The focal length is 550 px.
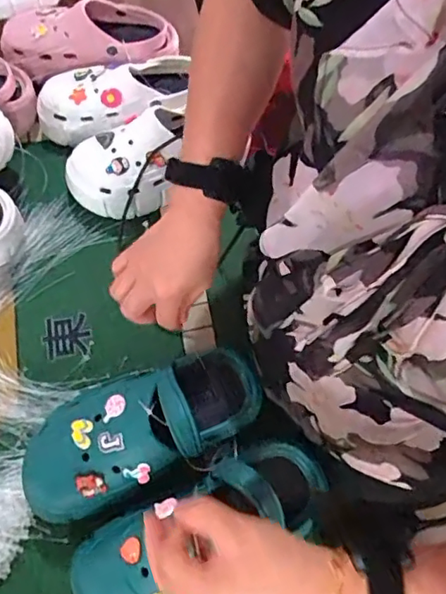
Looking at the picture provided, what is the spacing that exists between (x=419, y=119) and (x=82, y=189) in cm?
52.9

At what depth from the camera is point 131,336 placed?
2.161ft

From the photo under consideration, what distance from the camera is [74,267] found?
2.273 ft

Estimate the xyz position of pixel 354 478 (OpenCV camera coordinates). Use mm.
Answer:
(127, 181, 580)

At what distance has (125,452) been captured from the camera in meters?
0.52

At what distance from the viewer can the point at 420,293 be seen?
278 millimetres

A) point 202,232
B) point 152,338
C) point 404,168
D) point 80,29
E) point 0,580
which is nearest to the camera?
point 404,168

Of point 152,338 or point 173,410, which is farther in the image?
point 152,338

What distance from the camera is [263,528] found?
0.39m

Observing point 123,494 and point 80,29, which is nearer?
point 123,494

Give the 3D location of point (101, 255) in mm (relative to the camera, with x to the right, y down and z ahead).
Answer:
(-163, -56, 707)

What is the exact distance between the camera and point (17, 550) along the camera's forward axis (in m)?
0.56

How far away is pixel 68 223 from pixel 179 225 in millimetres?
285

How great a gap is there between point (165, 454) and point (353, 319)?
0.28 meters

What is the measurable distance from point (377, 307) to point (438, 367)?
0.04 metres

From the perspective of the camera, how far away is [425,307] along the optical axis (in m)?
0.28

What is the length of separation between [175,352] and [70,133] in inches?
13.58

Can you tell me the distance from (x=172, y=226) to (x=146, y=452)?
21.5cm

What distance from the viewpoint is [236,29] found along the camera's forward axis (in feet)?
1.40

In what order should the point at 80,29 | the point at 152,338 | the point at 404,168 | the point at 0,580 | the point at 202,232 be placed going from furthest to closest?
the point at 80,29 → the point at 152,338 → the point at 0,580 → the point at 202,232 → the point at 404,168

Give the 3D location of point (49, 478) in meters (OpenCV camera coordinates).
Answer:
(-0.172, 0.177, 0.526)

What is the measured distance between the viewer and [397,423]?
457mm

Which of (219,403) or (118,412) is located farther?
(219,403)
